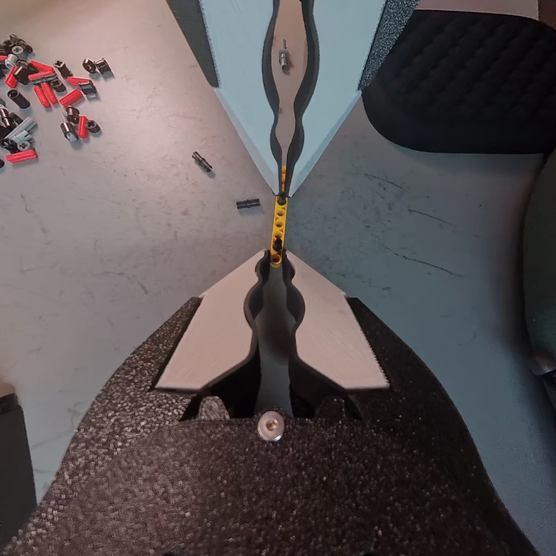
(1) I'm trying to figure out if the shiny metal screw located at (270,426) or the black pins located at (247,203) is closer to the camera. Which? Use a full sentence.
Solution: Of the shiny metal screw located at (270,426) and the black pins located at (247,203), the one in front from the camera's view is the shiny metal screw.
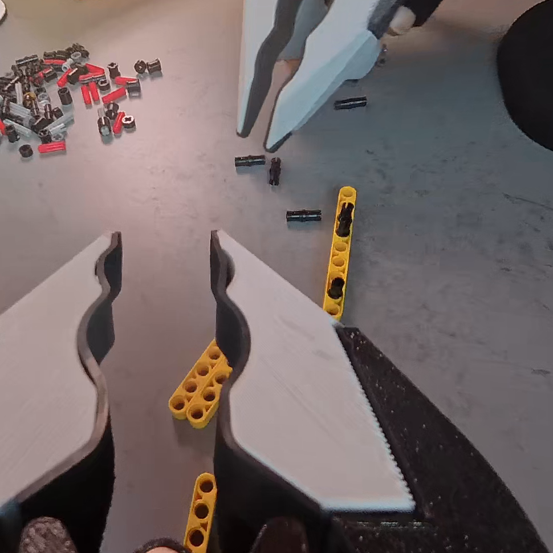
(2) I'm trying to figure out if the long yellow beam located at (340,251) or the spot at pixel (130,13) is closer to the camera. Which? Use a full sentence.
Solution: Of the long yellow beam located at (340,251) and the spot at pixel (130,13), the one in front from the camera's view is the long yellow beam located at (340,251).
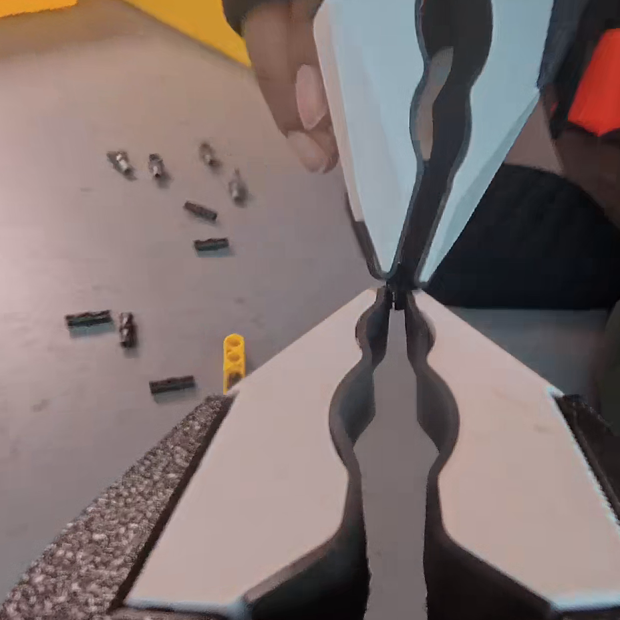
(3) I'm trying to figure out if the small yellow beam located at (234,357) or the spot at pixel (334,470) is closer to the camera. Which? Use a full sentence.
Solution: Of the small yellow beam located at (234,357) and the spot at pixel (334,470), the one in front from the camera's view is the spot at pixel (334,470).
